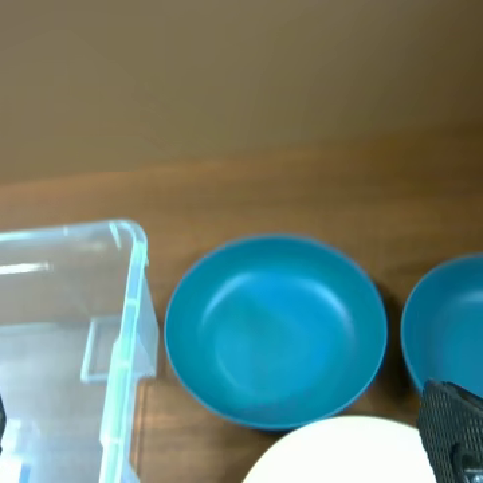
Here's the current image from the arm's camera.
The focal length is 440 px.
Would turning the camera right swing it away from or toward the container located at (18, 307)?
away from
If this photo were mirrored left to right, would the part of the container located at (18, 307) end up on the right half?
yes
